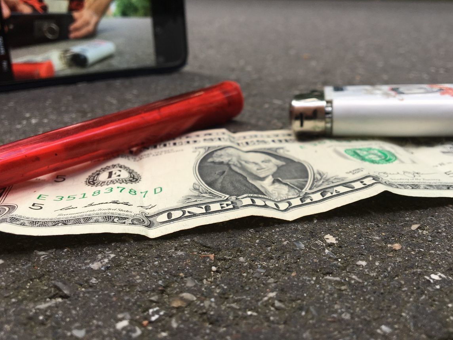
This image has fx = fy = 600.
Query: What is the maximum extent of the green treasury seal seen at (372, 155)?
1) 174mm
2) 80mm
3) 37mm
4) 17mm
Result: 4
Query: What's the distance from my viewpoint to the green treasury seal seen at (372, 155)?
1) 197mm
2) 618mm
3) 349mm
Result: 1
Query: So how far away from us is the serial number on bill seen at (101, 192) in this picture?
1) 305mm
2) 175mm
3) 101mm
4) 530mm
Result: 2
Query: Which is bigger, the letter e seal on bill seen at (112, 176) or the serial number on bill seen at (101, 192)?
1) the letter e seal on bill
2) the serial number on bill
Result: 2
